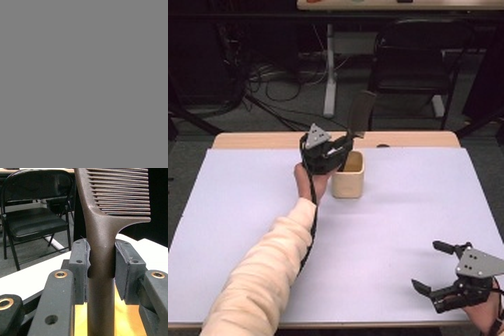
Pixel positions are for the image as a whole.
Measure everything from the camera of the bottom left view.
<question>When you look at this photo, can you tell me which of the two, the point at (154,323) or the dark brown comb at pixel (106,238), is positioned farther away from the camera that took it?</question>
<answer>the dark brown comb at pixel (106,238)</answer>
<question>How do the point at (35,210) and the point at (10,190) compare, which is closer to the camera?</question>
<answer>the point at (10,190)</answer>
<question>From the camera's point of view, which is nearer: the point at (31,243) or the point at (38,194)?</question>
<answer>the point at (38,194)</answer>
